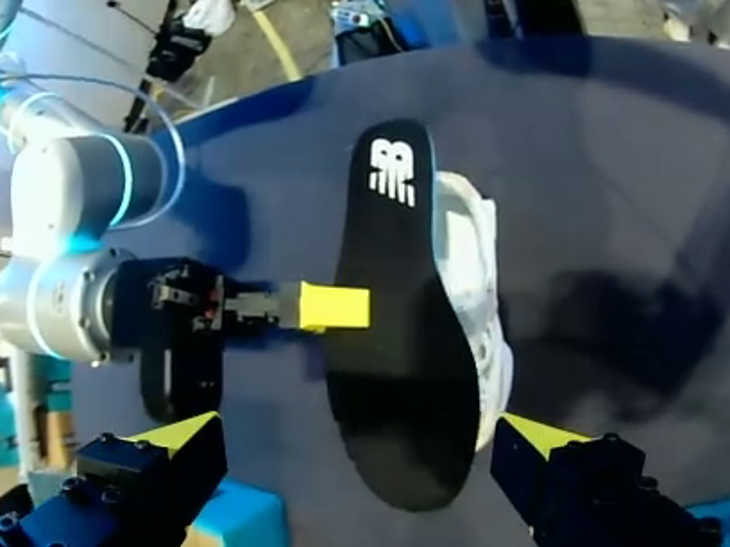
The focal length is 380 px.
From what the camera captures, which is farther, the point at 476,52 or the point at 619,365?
the point at 476,52

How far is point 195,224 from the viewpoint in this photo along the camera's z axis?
59.4 cm

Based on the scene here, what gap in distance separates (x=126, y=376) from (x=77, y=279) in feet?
1.72

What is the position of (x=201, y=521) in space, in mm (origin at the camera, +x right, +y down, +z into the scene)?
(-201, 306, 362)

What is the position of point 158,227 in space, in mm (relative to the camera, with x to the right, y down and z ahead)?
(-389, -87, 635)

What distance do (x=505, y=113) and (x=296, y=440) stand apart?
0.51 meters

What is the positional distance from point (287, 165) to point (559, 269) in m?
0.40

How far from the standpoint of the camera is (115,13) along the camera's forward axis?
5.110ft

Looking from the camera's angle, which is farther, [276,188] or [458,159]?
[276,188]

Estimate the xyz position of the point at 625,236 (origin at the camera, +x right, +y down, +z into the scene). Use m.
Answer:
(0.300, -0.043, 0.360)

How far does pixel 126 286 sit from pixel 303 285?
0.426 ft

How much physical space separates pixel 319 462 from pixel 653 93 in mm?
674

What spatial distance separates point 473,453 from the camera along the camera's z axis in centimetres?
18.9

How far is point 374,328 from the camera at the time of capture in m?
0.22

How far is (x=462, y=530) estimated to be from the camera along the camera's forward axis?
14.86 inches

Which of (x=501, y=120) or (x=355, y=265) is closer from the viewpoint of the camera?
(x=355, y=265)

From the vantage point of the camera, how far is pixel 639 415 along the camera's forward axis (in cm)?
32.6

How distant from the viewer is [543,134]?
1.343 feet

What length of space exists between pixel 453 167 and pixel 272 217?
263mm

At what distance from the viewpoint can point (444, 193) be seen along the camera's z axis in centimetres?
33.7

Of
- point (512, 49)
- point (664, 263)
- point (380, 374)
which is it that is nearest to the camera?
point (380, 374)

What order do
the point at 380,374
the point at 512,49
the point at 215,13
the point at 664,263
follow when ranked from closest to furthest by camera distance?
1. the point at 380,374
2. the point at 664,263
3. the point at 512,49
4. the point at 215,13

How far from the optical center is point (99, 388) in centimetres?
66.1
